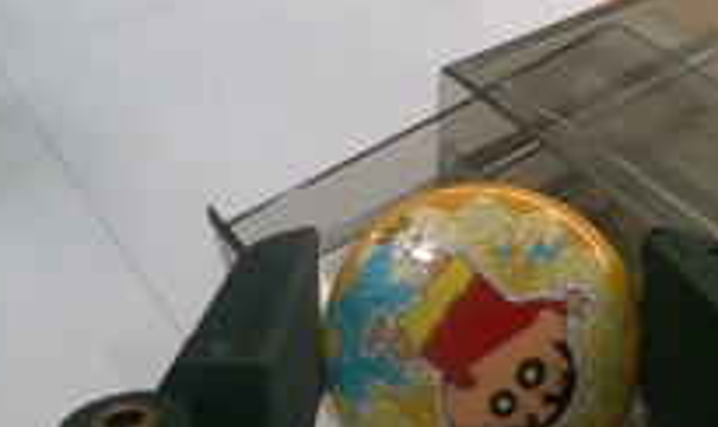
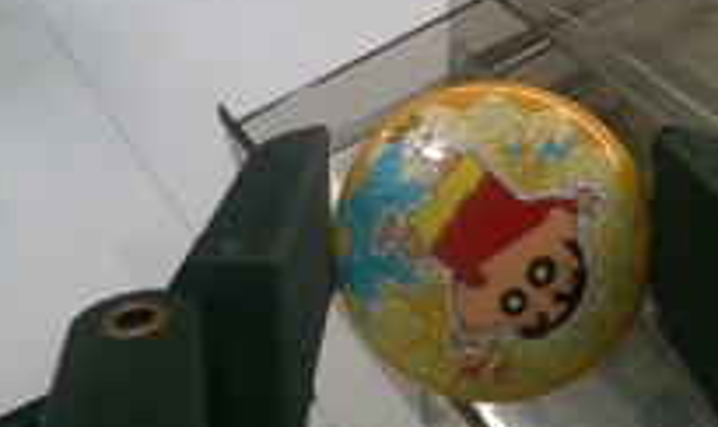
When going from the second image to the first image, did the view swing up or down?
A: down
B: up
B
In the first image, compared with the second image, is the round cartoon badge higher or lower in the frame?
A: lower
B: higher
A
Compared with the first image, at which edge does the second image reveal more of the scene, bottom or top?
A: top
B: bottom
B
